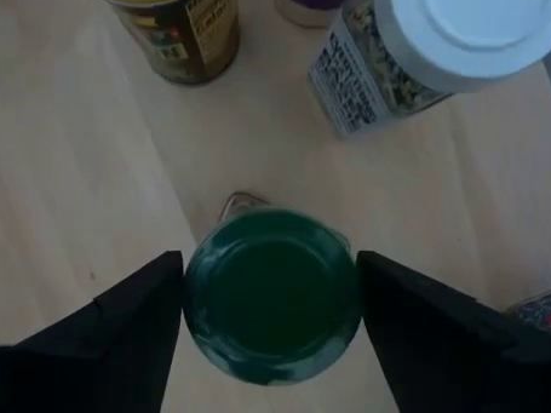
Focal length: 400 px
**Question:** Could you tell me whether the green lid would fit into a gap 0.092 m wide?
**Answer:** yes

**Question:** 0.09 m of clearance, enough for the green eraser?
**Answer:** no green eraser in view

